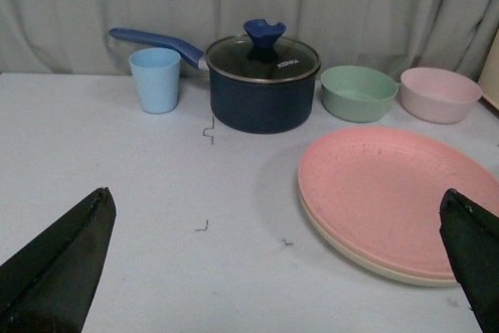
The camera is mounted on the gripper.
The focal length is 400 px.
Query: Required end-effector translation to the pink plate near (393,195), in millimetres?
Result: 177 mm to the right / 249 mm down / 271 mm forward
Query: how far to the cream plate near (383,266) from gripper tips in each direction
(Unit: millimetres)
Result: 126 mm to the right / 230 mm down / 159 mm forward
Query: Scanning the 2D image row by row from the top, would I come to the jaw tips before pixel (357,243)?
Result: yes
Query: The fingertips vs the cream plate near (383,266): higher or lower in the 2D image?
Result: higher
